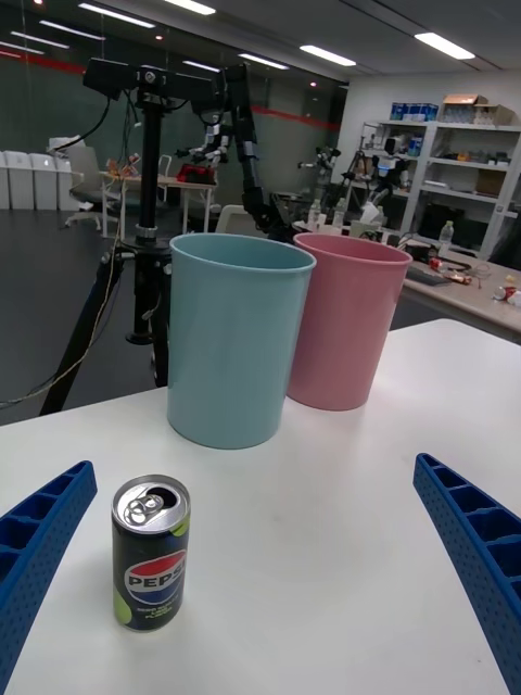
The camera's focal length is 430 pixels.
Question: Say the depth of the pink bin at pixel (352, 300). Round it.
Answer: 21 inches

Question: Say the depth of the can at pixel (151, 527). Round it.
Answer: 11 inches

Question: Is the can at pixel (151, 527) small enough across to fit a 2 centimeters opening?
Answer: no

